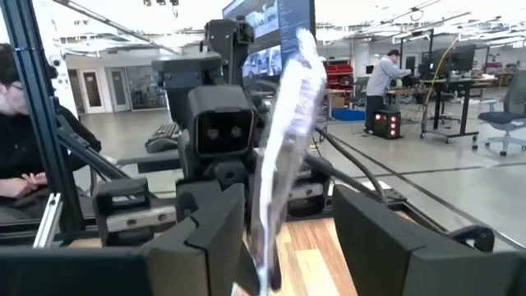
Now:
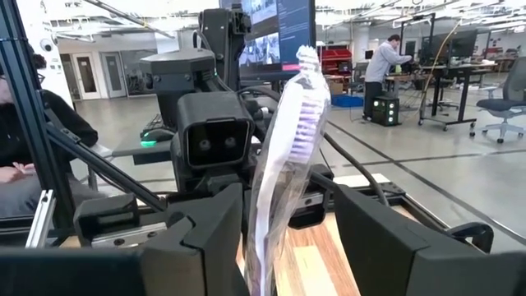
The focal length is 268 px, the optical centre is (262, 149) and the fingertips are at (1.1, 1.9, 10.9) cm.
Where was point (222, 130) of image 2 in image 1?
[229, 120]
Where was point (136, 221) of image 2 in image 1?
[146, 204]
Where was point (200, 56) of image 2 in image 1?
[208, 56]
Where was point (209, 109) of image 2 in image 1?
[217, 100]
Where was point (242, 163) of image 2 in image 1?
[246, 153]
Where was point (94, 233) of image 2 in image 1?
[108, 214]
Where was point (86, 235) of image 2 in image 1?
[102, 214]
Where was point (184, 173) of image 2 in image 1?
[192, 161]
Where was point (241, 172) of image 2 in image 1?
[245, 161]
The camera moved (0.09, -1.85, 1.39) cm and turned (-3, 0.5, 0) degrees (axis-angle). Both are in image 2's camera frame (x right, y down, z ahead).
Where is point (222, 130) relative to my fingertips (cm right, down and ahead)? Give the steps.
In image 1: (229, 120)
Lens distortion: small
Without the rotation = (229, 120) rotated by (3, -0.5, 0) degrees = (226, 106)
Disparity in y = 106 − 130 = -24 px
Pixels from centre = 106 − 149 = -43 px
Depth = (focal length × move down − pixels from centre × move ahead) ÷ disparity = (268 × (-1.85) − (-43) × 1.39) ÷ (-24) = (-495.8 − (-59.77)) ÷ (-24) = -436.03 ÷ (-24) = 18.2 cm
Right of the camera = (x − centre x) × depth ÷ focal length = (222 − 262) × 18.2 ÷ 268 = -2.7 cm
Down from the camera = (y − centre y) × depth ÷ focal length = (130 − 149) × 18.2 ÷ 268 = -1.3 cm
Offset = (right, down, depth) − fingertips = (-2.7, -1.3, 18.2) − (1.1, 1.9, 10.9) = (-3.8, -3.2, 7.3) cm
Is that point where the fingertips would close? no
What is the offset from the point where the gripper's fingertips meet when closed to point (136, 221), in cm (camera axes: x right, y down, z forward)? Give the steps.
In image 1: (146, 204)
Lens distortion: small
Without the rotation = (146, 204) rotated by (3, -0.5, 0) degrees = (144, 190)
Disparity in y = 190 − 221 = -31 px
Pixels from centre = 190 − 149 = 41 px
Depth = (focal length × move down − pixels from centre × move ahead) ÷ disparity = (268 × (-1.85) − 41 × 1.39) ÷ (-31) = (-495.8 − 56.99) ÷ (-31) = -552.79 ÷ (-31) = 17.8 cm
Right of the camera ≈ -8.5 cm
Down from the camera ≈ 4.9 cm
Offset = (right, down, depth) − fingertips = (-8.5, 4.9, 17.8) − (1.1, 1.9, 10.9) = (-9.6, 3.0, 6.9) cm
Is that point where the fingertips would close? no
